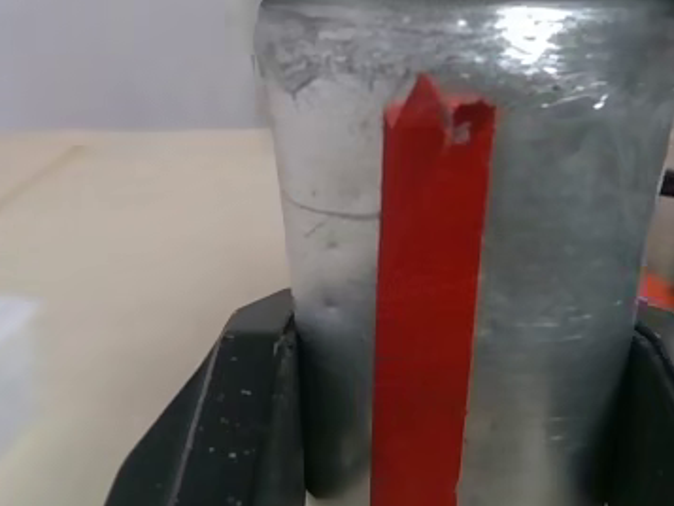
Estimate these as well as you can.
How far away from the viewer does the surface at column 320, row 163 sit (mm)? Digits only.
71
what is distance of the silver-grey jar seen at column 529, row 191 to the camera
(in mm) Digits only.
65
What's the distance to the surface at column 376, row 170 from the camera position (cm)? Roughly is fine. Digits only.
7
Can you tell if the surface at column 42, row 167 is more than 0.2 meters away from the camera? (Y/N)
Y
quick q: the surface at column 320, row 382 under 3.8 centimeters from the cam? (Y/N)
N
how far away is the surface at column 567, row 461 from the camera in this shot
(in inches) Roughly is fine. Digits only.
3
